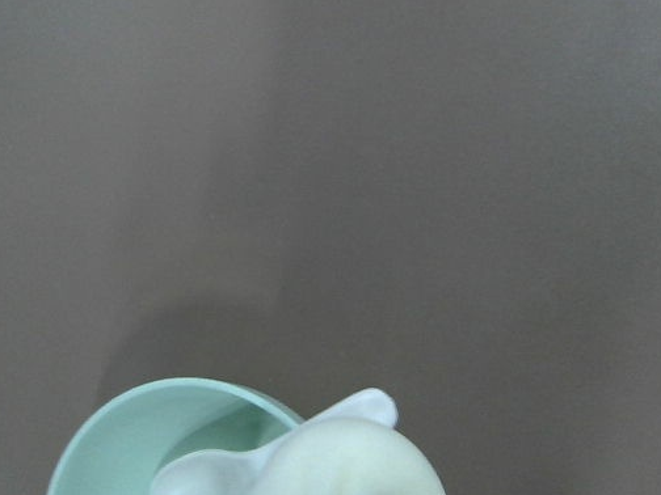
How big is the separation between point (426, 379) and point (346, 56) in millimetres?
154

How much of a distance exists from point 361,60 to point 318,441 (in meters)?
0.184

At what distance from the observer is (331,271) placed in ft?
0.929

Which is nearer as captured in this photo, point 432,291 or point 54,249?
point 432,291

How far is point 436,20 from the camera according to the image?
0.279 meters

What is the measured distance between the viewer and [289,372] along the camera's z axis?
28.4 centimetres

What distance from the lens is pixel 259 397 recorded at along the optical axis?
22.5 centimetres

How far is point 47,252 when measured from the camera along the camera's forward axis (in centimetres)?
32.1

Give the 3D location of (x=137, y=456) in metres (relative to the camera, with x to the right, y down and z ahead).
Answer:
(-0.086, 0.092, 0.268)

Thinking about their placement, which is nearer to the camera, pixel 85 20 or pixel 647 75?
pixel 647 75

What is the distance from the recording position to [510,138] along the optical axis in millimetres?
268

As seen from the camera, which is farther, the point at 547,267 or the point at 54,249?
the point at 54,249

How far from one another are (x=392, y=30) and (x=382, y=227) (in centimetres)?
9.3

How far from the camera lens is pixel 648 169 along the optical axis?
25.4 centimetres

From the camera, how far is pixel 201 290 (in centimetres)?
29.8

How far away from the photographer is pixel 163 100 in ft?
1.018

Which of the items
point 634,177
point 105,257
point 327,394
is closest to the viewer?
point 634,177

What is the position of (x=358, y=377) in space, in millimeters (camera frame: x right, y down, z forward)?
(13, 59, 277)

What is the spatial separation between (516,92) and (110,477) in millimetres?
244

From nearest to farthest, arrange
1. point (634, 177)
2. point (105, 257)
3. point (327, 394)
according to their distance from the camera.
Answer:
point (634, 177), point (327, 394), point (105, 257)

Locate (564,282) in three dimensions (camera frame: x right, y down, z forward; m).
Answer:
(0.098, 0.014, 0.259)

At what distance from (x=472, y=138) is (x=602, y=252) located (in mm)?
72

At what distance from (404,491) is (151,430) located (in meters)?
0.138
